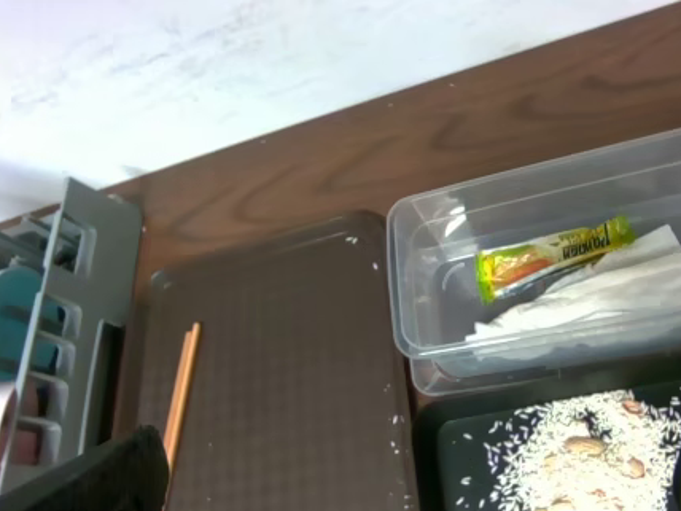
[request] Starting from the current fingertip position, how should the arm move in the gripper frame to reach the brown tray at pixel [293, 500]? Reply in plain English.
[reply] 4.1 inches left, 10.8 inches down and 9.7 inches forward to reach the brown tray at pixel [293, 500].
